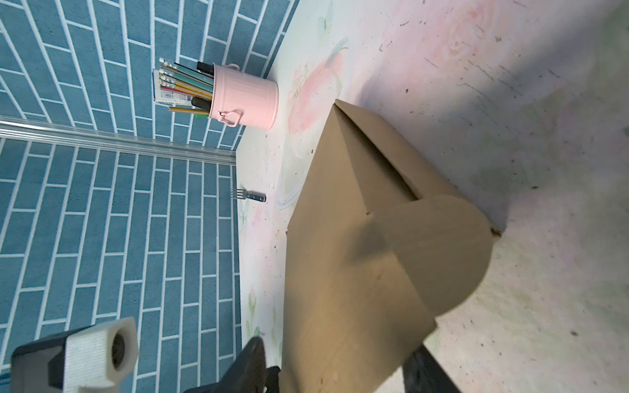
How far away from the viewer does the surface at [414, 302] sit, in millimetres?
roughly 81 millimetres
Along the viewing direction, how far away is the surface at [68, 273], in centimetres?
roughly 61.7 centimetres
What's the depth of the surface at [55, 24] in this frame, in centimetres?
roughly 47.6 centimetres
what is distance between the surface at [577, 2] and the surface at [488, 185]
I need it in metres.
roughly 0.098 metres
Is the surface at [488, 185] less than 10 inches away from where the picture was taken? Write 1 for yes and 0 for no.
1
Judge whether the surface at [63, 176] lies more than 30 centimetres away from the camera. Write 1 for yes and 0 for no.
1
